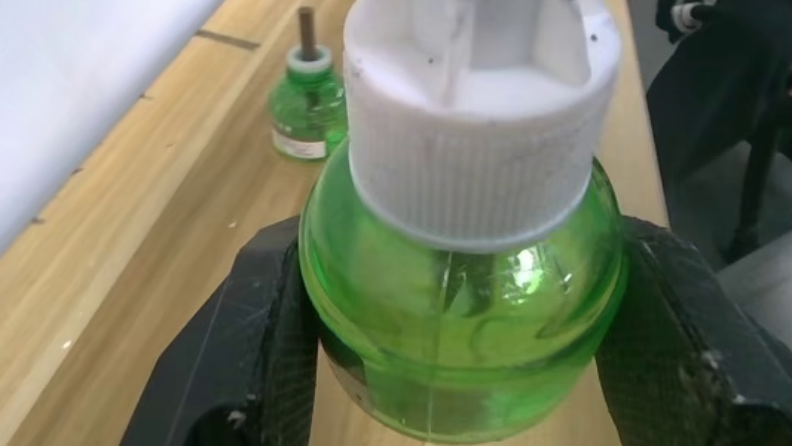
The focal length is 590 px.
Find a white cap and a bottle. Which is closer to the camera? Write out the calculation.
White cap: at (482, 39), depth ≈ 5.4 cm
Bottle: at (306, 101), depth ≈ 28.0 cm
Depths: 5.4 < 28.0
Closer: white cap
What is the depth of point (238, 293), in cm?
6.8
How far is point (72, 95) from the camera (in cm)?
30.4
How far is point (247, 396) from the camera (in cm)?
5.7
